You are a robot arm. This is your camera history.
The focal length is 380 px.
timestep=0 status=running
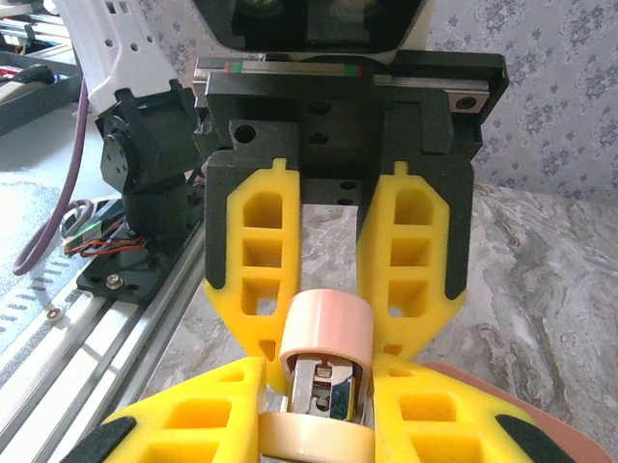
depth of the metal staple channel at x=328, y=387 Around 7.6 cm
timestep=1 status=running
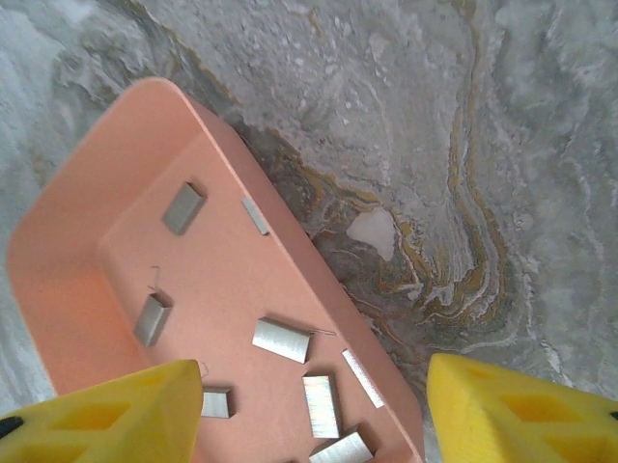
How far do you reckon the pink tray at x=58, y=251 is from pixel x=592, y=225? Around 23.5 cm
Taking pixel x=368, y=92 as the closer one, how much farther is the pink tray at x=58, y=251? Around 3.9 cm
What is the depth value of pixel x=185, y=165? Around 18.9 cm
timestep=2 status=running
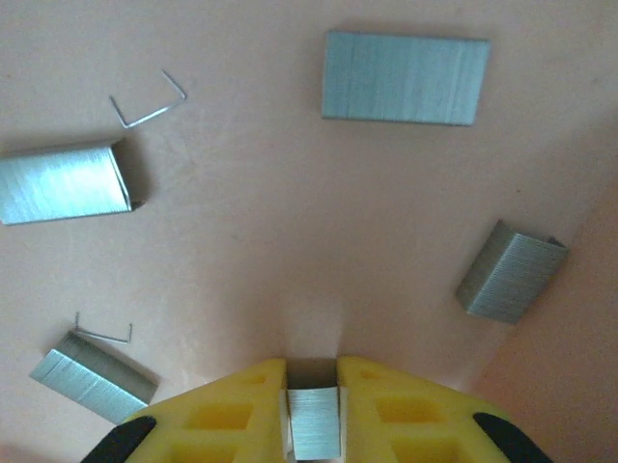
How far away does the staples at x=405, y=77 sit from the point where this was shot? Around 5.6 cm
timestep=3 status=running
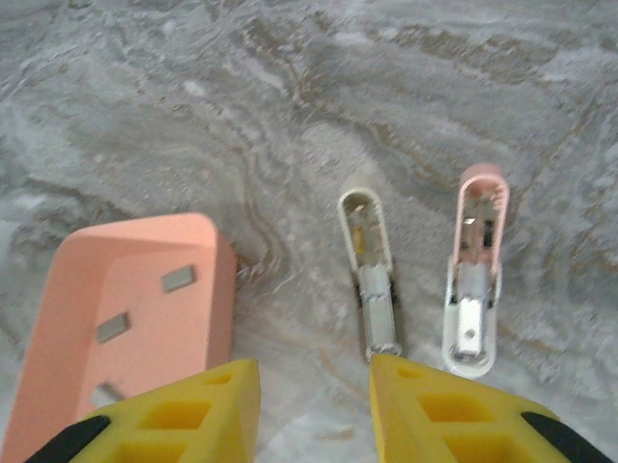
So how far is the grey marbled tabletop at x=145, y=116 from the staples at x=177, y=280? Around 18.6 cm
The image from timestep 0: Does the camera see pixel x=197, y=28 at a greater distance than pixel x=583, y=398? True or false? True
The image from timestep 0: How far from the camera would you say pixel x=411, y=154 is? Around 10.3 cm
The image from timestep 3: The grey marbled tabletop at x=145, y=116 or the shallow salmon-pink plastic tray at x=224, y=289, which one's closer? The shallow salmon-pink plastic tray
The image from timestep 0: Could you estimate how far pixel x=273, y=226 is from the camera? Around 11.5 cm
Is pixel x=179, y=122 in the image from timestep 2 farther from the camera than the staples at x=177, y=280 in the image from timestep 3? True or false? False
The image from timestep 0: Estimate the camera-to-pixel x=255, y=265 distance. Around 11.4 cm
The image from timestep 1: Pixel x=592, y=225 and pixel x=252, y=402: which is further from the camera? Pixel x=252, y=402
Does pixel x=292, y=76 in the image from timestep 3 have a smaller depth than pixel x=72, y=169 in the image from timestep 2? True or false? False
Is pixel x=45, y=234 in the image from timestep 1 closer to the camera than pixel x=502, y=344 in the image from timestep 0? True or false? True
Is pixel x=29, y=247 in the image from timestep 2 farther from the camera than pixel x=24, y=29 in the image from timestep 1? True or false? False
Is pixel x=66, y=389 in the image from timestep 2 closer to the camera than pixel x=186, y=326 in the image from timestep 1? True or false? True
